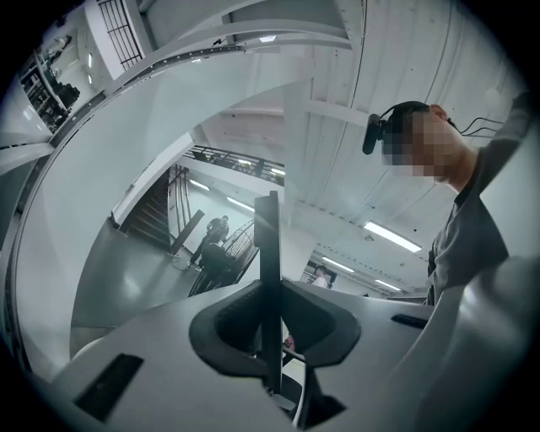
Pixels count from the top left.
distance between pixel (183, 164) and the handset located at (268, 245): 541 centimetres
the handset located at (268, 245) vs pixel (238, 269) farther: pixel (238, 269)
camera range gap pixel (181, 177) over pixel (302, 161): 202 centimetres
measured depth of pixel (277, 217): 11 centimetres
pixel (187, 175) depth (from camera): 425 centimetres
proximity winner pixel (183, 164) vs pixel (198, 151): pixel (183, 164)
